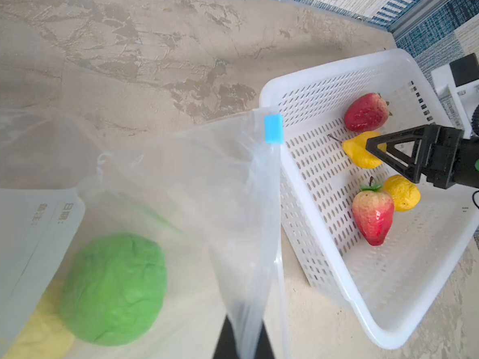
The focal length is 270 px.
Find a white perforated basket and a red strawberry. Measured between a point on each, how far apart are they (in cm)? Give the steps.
White perforated basket: pixel (388, 279), depth: about 33.2 cm
Red strawberry: pixel (366, 116), depth: about 44.6 cm
Gap across the image: about 20.7 cm
Depth gap = 44.6 - 33.2 = 11.4 cm
Distance = sqrt(gap across the image^2 + depth gap^2) = sqrt(20.7^2 + 11.4^2) = 23.6 cm
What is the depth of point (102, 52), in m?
0.312
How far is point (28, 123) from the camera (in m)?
0.256
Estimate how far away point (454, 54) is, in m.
0.628
